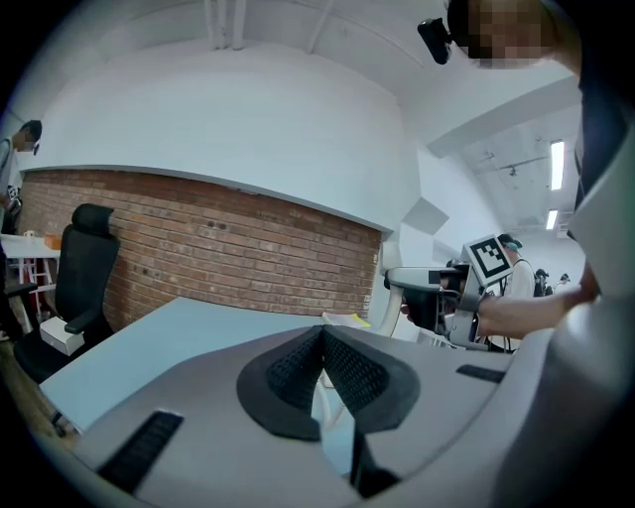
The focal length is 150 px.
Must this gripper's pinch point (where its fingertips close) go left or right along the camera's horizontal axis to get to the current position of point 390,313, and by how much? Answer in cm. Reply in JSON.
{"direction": "right", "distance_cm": 10.0}

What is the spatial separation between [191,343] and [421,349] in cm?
62.7

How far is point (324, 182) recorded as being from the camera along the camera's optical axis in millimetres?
816

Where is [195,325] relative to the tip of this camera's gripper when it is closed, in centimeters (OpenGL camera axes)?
(-51.3, -24.6, -36.2)

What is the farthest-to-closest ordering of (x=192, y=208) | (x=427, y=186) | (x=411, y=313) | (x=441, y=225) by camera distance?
(x=441, y=225), (x=427, y=186), (x=192, y=208), (x=411, y=313)

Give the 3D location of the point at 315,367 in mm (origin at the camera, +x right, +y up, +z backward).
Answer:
(-4, -84, -93)

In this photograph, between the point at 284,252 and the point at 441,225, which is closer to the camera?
the point at 284,252

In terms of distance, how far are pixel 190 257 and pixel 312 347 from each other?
0.94m

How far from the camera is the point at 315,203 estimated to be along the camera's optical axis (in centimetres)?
81.5

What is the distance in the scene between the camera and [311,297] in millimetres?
924

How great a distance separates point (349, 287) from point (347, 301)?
10.0 cm

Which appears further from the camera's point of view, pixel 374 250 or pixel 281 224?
pixel 374 250

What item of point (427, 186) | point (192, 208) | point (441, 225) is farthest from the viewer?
point (441, 225)

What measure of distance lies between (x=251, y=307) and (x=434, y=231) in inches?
55.98

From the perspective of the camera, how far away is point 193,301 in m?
0.67

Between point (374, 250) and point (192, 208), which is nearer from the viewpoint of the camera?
point (192, 208)

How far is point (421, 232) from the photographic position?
1.01 metres

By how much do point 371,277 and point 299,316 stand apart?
0.59m

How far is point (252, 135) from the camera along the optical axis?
0.67 meters

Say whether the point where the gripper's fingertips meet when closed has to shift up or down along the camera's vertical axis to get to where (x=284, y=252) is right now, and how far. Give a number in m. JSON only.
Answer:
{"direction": "up", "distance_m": 0.055}

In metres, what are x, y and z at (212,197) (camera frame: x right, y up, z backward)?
(-0.619, 0.317, -0.731)

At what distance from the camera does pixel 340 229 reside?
1.00 m

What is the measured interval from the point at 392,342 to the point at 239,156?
3.064 feet

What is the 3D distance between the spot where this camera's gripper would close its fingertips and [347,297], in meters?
0.96

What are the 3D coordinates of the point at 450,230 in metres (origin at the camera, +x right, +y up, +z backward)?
(1.345, 0.227, -1.244)

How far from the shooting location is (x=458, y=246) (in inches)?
51.14

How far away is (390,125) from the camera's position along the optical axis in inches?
40.79
